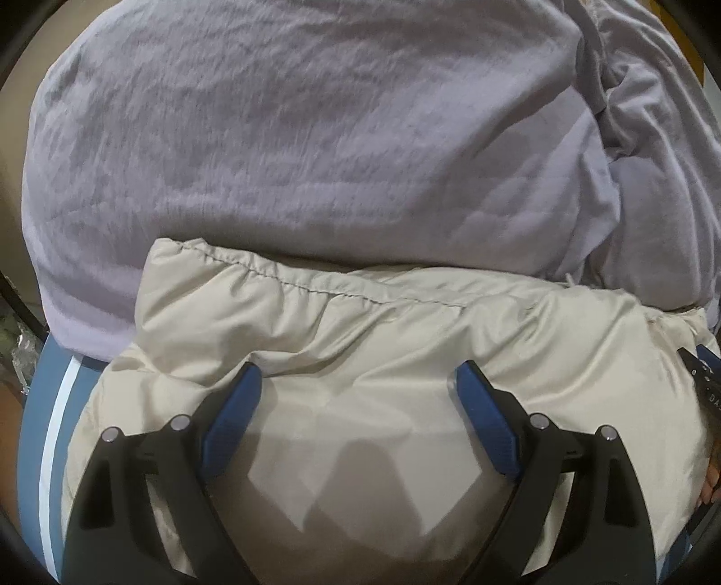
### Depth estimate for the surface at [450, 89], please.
Depth: 9cm.

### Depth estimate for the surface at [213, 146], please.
Depth: 10cm.

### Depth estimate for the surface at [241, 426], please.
Depth: 9cm.

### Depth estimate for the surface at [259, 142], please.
Depth: 10cm.

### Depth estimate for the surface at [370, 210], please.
Depth: 12cm.

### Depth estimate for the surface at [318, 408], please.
Depth: 11cm.

